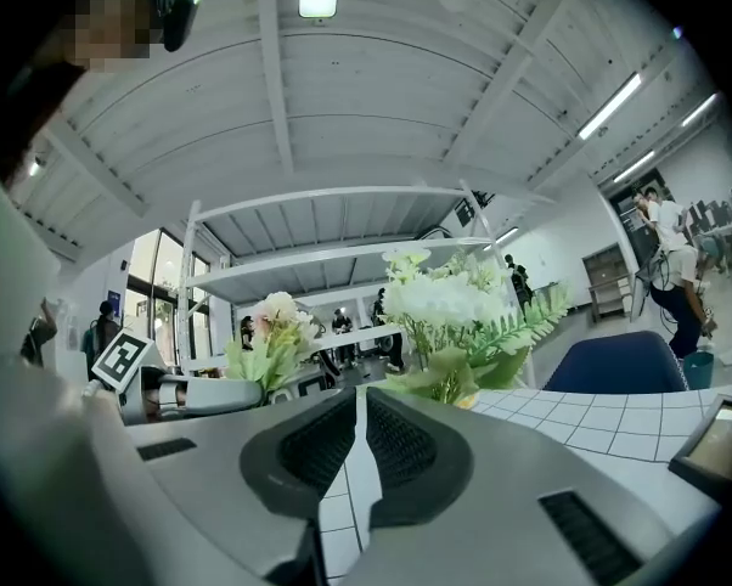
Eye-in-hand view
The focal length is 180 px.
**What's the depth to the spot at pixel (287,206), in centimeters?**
Approximately 103.8 centimeters.

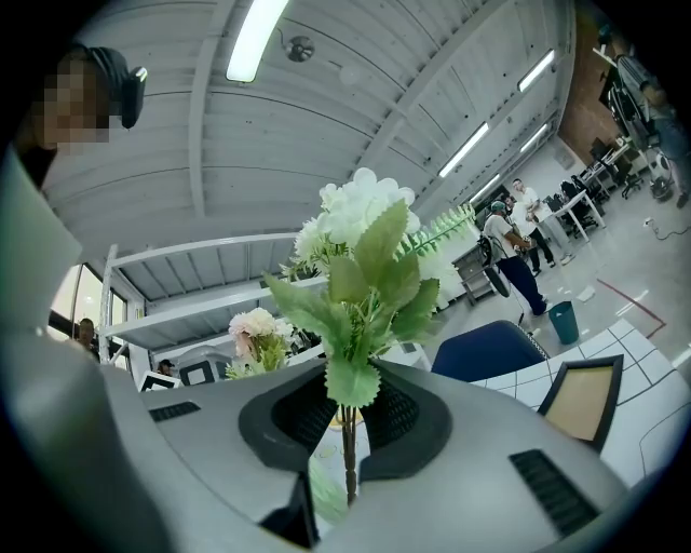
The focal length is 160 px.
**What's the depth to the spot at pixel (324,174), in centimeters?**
Approximately 196.4 centimeters.

